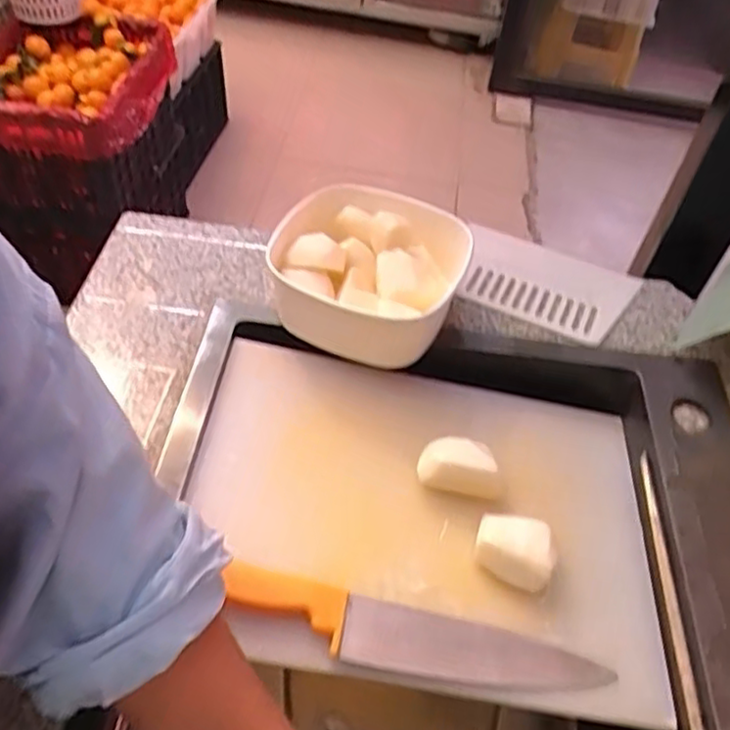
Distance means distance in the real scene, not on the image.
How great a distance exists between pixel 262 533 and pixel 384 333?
6.98 inches

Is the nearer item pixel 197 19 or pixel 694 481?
pixel 694 481

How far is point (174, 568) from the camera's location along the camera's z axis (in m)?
0.33

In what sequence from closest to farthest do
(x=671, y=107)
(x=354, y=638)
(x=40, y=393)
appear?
(x=40, y=393), (x=354, y=638), (x=671, y=107)

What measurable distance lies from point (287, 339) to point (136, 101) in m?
0.86

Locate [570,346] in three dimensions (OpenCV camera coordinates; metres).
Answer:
(0.180, -0.016, 0.601)

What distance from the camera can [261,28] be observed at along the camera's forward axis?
1999 millimetres

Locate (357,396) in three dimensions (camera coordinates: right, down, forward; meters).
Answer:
(-0.006, 0.026, 0.564)

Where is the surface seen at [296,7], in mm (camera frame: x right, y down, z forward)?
(-187, -981, 1886)

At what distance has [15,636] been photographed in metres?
0.30

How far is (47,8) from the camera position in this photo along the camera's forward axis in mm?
1354

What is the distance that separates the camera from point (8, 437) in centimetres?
27.0

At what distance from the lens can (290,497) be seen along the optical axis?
0.53 m

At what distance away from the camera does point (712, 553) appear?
18.99 inches

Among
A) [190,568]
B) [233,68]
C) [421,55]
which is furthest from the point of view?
[233,68]

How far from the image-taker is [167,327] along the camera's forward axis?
1.930 feet

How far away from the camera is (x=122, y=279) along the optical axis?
0.63m

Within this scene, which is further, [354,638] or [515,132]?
[515,132]

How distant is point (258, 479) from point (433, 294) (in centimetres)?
20.7

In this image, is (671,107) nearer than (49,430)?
No

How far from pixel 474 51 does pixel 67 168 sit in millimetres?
1132

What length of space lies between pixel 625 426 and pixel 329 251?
30.7cm

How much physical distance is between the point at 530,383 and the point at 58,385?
0.41m
